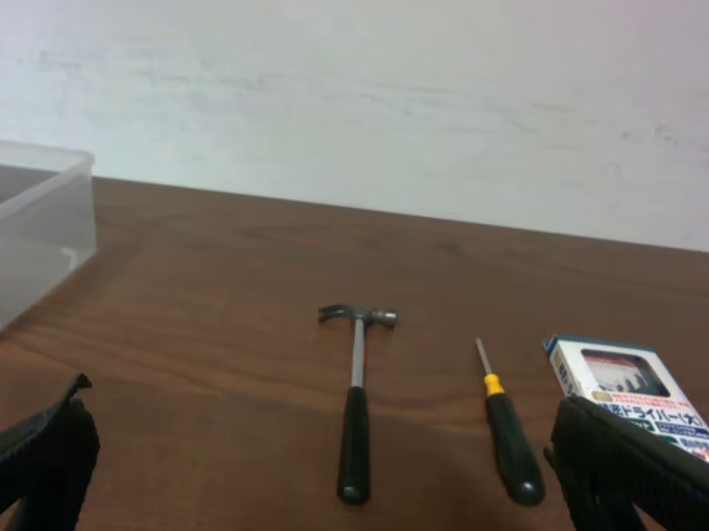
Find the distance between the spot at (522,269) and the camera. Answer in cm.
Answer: 53.2cm
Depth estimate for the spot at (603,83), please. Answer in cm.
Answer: 52.5cm
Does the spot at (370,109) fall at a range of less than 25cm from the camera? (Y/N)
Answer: N
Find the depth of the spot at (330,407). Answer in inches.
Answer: 12.9in
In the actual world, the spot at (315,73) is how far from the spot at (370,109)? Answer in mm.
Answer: 74mm
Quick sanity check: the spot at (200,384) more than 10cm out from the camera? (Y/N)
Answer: Y
